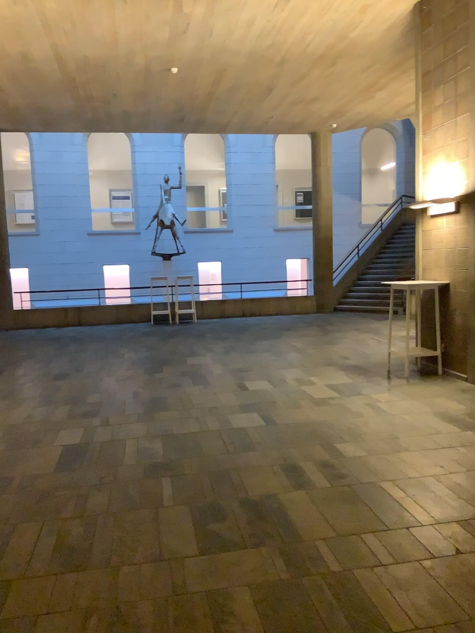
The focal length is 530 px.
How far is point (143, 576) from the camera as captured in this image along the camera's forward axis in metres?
2.57

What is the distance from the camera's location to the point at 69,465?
3.96m

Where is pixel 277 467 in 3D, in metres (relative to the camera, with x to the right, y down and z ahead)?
(0.30, 1.15, 3.84)

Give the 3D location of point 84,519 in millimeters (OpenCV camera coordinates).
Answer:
(-907, 1250, 3137)

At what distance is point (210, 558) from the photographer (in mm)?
2691

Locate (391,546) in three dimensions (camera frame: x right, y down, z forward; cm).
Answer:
(81, 124, 275)

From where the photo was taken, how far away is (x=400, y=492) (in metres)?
3.37

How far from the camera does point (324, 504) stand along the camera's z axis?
3234mm

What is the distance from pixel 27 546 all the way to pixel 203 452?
1.58 meters

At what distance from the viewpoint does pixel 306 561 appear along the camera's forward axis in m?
2.64

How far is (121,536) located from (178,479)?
2.54 ft

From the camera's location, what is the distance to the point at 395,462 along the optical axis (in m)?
3.84

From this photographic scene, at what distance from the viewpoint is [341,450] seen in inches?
162

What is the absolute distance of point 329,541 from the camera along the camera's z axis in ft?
9.23
